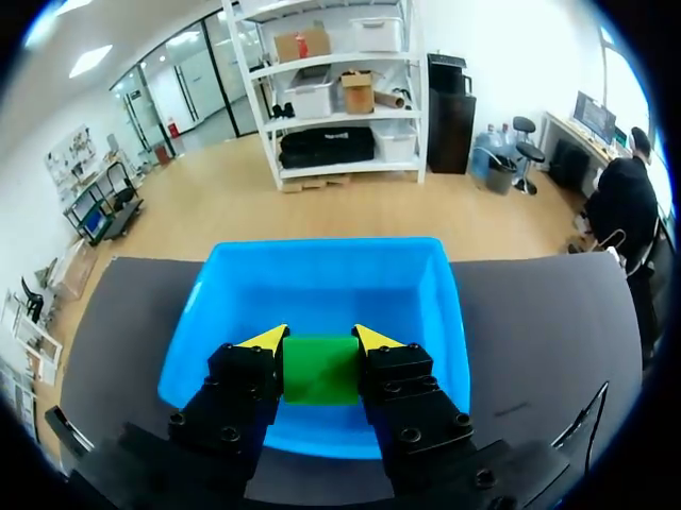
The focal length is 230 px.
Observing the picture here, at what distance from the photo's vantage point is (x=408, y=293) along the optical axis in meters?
0.23

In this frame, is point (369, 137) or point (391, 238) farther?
point (369, 137)

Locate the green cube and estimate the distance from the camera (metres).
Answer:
[318,370], 0.089 metres

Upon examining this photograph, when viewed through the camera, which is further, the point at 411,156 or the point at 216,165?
the point at 216,165

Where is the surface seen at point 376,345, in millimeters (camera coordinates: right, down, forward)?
(21, 44, 92)

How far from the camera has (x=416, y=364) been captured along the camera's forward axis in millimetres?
72

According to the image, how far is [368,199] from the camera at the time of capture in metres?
1.51

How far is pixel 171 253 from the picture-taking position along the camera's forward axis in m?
1.47

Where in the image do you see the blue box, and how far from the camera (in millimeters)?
(436, 308), 163 millimeters

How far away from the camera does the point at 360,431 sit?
13.9cm

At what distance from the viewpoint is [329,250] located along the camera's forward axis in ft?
0.65

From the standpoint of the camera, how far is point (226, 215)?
1.65 meters

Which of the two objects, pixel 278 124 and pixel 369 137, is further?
pixel 369 137

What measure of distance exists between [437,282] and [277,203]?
5.179 ft

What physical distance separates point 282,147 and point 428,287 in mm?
1655

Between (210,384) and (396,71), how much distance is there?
6.450 ft

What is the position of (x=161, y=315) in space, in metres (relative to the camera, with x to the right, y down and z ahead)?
(-0.250, 0.101, 0.258)

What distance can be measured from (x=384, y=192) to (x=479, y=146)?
3.112 ft

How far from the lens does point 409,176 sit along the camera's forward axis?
1632mm
